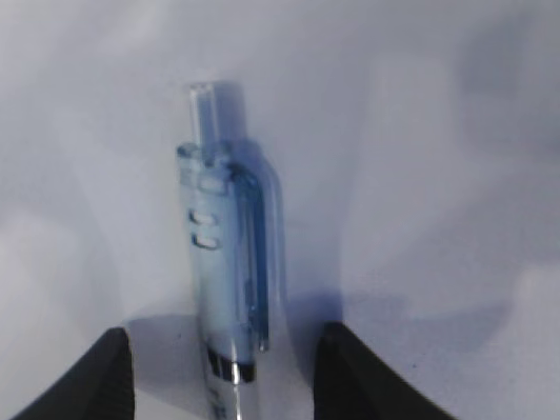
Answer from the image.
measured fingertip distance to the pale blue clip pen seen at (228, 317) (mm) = 16
